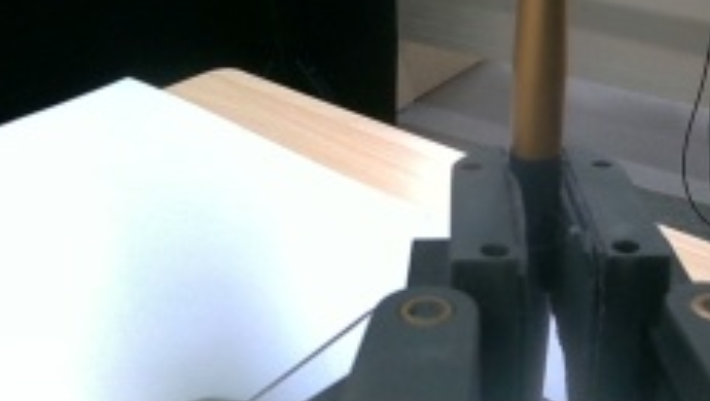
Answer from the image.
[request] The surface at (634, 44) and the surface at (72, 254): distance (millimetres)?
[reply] approximately 1326 mm
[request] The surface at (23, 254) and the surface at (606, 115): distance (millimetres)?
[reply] approximately 1546 mm
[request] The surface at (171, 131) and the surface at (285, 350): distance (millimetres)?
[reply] approximately 285 mm
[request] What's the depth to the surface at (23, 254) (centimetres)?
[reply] approximately 45.5 cm
